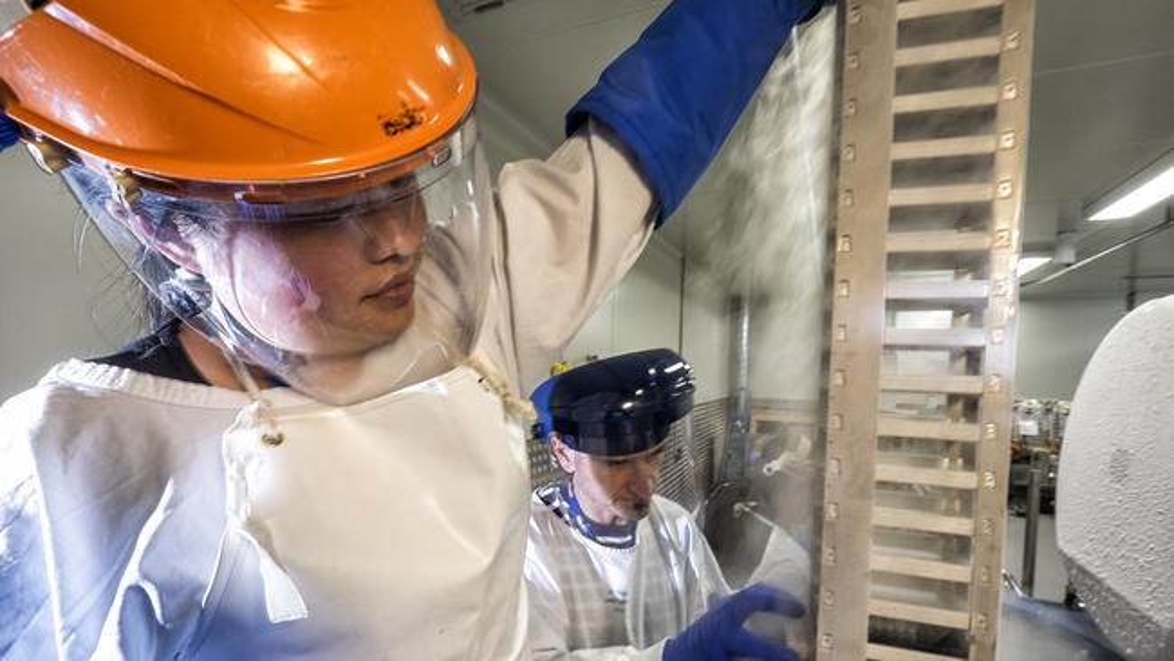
Question: Determine the distance from the clear face shield located at column 316, row 266 to the blue cap located at column 616, row 403. (in metres)
Answer: 0.658 m

Question: Compute the norm of the vector from the surface at column 990, row 544 to the surface at column 199, row 400. (in metres)
Answer: 0.611 m

Question: Of the two, the clear face shield located at column 316, row 266 and the blue cap located at column 616, row 403, which is closest to the camera?
Answer: the clear face shield

Question: Depth estimate for the surface at column 871, row 367, please. (in metres)
Answer: 0.466 m

Question: Compute the depth of the surface at column 990, row 544 in camera coordinates. (in metres)
Answer: 0.453 m

